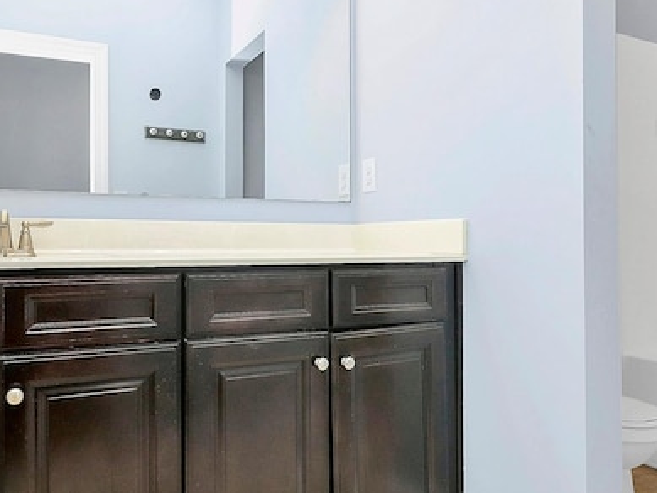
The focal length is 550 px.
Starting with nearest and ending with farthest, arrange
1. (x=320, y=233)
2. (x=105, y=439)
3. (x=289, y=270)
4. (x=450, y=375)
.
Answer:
1. (x=105, y=439)
2. (x=289, y=270)
3. (x=450, y=375)
4. (x=320, y=233)

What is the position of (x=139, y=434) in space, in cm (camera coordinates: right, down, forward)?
(-42, 42, 118)

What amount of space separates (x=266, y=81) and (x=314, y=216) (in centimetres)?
54

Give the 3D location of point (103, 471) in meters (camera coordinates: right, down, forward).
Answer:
(-0.48, 0.48, 1.14)

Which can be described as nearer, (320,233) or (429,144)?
(429,144)

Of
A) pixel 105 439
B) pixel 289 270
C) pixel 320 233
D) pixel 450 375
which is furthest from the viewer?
pixel 320 233

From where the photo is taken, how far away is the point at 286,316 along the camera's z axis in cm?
140

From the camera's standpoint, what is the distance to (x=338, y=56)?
7.12ft

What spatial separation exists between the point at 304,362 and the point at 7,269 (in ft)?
2.41

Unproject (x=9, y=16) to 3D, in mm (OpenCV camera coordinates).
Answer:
(-985, -713, 1595)

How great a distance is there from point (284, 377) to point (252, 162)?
2.97 feet

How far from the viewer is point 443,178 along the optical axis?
1.75 m

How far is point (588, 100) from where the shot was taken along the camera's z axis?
137cm

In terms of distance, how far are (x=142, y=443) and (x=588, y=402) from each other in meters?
1.03

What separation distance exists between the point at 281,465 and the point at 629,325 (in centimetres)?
207

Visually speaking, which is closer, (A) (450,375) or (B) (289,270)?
(B) (289,270)

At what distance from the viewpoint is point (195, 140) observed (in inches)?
75.2

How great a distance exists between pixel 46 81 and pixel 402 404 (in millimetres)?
1455

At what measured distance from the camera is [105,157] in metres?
1.74

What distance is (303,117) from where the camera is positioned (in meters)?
2.12

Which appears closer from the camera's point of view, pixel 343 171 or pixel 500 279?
pixel 500 279

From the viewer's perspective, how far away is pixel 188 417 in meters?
1.25

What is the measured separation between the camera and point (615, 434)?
1432 mm
